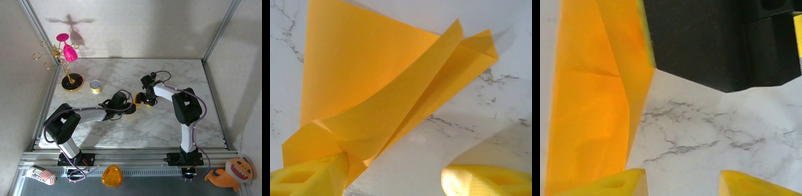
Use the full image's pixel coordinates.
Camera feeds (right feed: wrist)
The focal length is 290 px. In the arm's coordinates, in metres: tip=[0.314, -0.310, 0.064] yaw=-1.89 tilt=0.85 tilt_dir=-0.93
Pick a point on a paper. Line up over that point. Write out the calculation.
Paper: at (592, 66)
Spot straight below the gripper: (623, 169)
Gap right in the image: about -0.017 m
Gap up in the image: about 0.048 m
Image right, in the arm's axes = (cos(yaw), sin(yaw)) = (cos(-1.89), sin(-1.89)) = (-0.314, -0.949)
Image up, in the arm's axes = (-sin(yaw), cos(yaw)) = (0.949, -0.314)
Move = gap right * image right + gap up * image up = -0.017 * (-0.314, -0.949) + 0.048 * (0.949, -0.314) = (0.051, 0.001) m
Target = tip + move = (0.314, -0.310) + (0.051, 0.001) = (0.365, -0.309) m
Length of the move = sqrt(0.051^2 + 0.001^2) = 0.051 m
Lined up before the move (within 0.02 m)? 0.051 >= 0.02, so no
